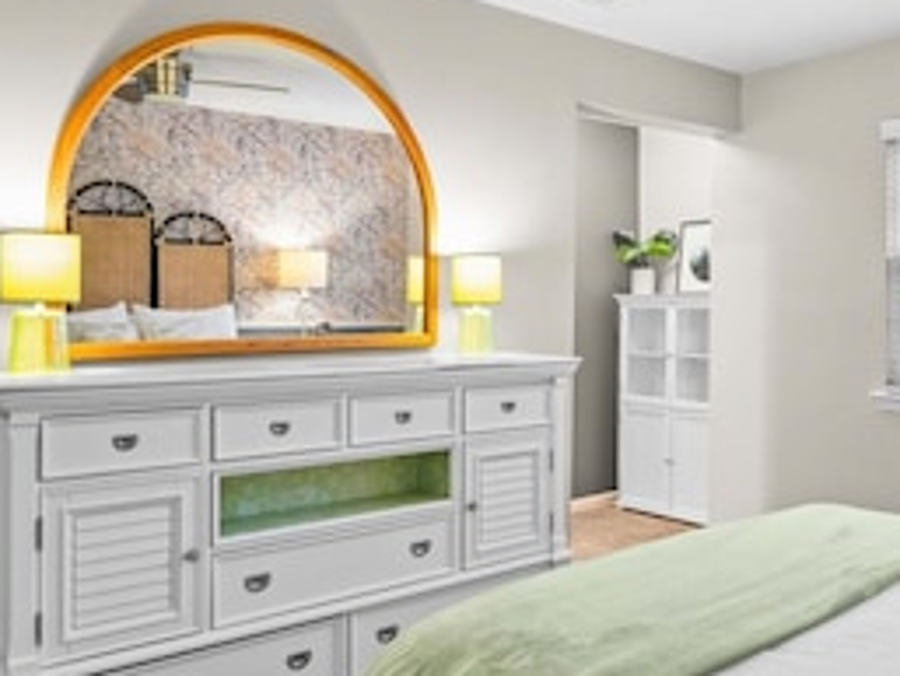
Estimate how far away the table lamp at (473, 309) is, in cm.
360.9
